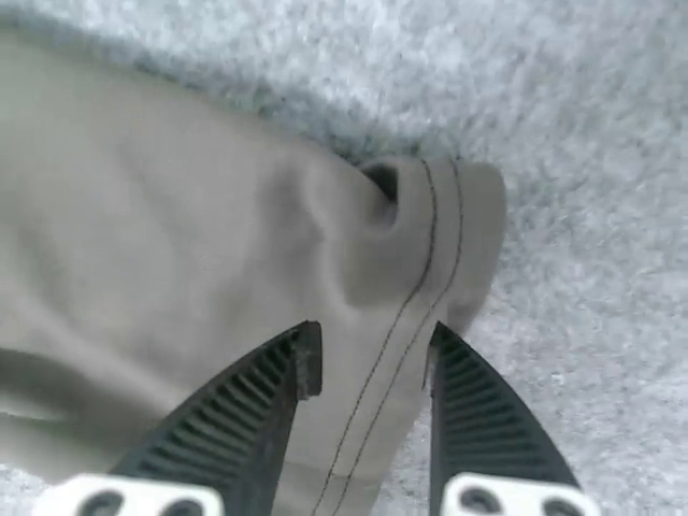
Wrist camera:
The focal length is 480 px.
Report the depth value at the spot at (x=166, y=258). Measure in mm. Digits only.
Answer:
133
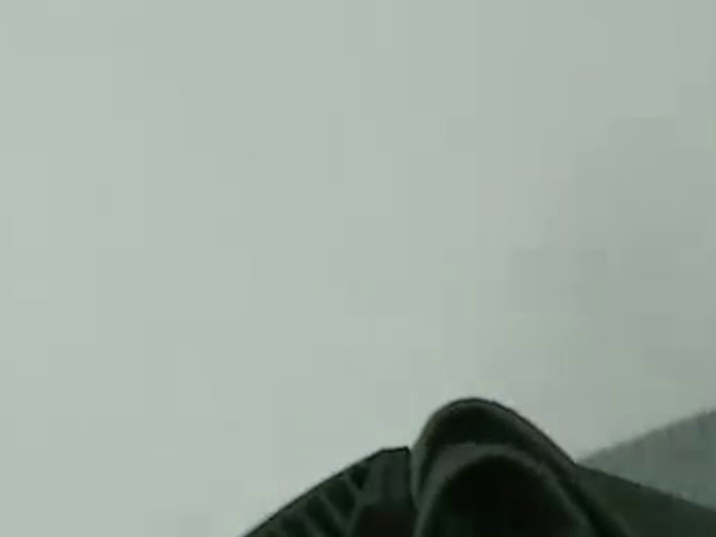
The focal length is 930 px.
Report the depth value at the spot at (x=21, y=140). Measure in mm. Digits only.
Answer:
455
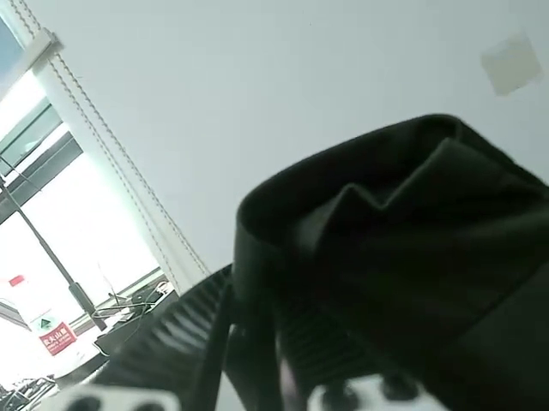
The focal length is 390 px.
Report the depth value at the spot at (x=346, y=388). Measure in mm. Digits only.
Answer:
77
